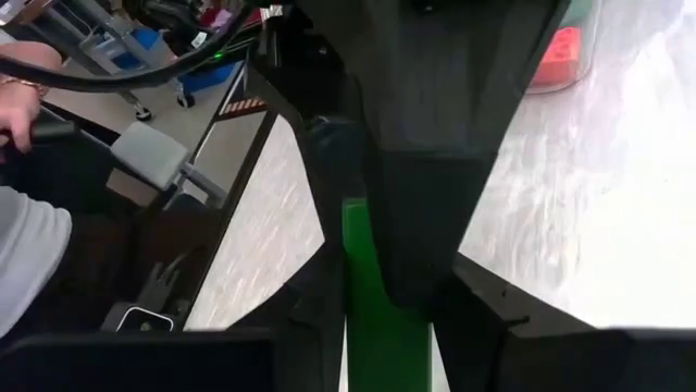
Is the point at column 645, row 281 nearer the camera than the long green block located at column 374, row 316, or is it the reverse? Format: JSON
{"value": "long green block located at column 374, row 316"}
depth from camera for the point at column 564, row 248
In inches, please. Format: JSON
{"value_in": 8.0}
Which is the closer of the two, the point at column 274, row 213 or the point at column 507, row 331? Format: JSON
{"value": "point at column 507, row 331"}
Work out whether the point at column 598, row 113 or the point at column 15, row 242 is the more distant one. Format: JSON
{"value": "point at column 15, row 242"}
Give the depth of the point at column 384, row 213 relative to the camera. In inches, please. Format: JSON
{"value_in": 2.8}
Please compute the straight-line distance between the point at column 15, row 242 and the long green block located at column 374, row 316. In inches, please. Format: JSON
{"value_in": 29.8}
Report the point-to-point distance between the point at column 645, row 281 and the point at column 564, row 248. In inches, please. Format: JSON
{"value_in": 1.5}
